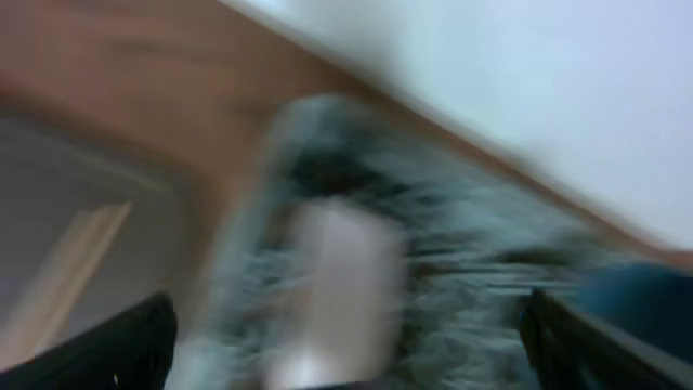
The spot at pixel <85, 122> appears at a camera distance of 254 millimeters.
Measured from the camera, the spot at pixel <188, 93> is 294 millimeters away.
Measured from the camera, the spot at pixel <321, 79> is 348 millimeters away.
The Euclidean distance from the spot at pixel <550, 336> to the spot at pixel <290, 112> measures 286 millimeters.
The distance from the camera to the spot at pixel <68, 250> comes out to 237 millimeters.
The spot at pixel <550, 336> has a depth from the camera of 82 millimeters.
